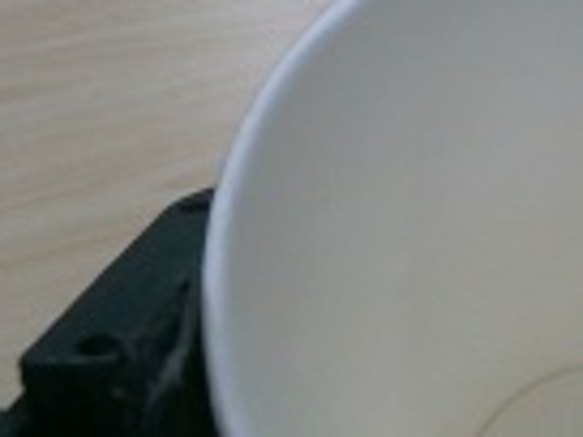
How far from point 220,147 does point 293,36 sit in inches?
2.08

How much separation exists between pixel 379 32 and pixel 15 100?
0.239 meters

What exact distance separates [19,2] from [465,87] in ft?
0.922

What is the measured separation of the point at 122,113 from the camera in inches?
11.58

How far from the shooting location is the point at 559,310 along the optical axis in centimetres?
13.9

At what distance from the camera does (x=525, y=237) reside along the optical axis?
121 millimetres

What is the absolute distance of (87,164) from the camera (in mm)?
282

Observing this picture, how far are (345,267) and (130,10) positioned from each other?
25.6cm

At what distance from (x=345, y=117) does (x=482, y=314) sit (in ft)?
0.171

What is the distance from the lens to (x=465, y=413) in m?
0.143

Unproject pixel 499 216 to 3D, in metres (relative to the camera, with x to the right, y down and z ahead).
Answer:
(0.026, 0.000, 0.114)

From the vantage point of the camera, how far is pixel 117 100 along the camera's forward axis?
0.980ft

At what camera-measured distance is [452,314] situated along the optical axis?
4.83 inches

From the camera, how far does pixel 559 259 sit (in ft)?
0.418

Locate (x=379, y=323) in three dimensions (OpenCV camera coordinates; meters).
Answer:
(0.010, 0.011, 0.102)

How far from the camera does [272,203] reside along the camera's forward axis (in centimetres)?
8.2

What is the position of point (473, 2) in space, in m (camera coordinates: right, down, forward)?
(0.018, -0.021, 0.088)

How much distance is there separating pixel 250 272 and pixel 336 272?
0.015 m
